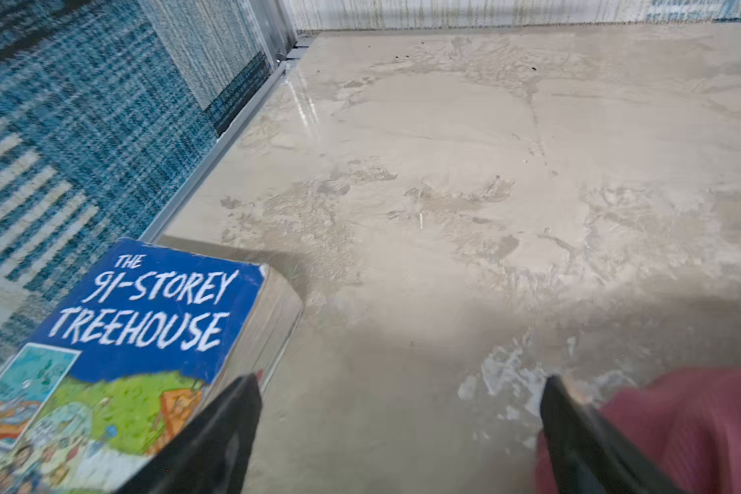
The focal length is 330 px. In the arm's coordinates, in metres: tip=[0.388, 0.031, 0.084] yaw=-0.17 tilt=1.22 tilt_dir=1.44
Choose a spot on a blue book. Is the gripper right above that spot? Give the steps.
Blue book: pixel (172, 320)
Spot straight below the gripper: (416, 448)
Gap right in the image ~ -0.116 m
Gap up in the image ~ 0.047 m
Image right, in the arm's axes = (cos(yaw), sin(yaw)) = (cos(-0.17), sin(-0.17)) = (0.986, -0.169)
Image up, in the arm's axes = (-sin(yaw), cos(yaw)) = (0.169, 0.986)
Move = gap right * image right + gap up * image up = -0.116 * (0.986, -0.169) + 0.047 * (0.169, 0.986) = (-0.106, 0.066) m
New position = tip + move = (0.388, 0.031) + (-0.106, 0.066) = (0.282, 0.097) m
Distance to move = sqrt((-0.106)**2 + 0.066**2) = 0.125 m
Lined up (within 0.02 m)? 0.125 >= 0.02, so no
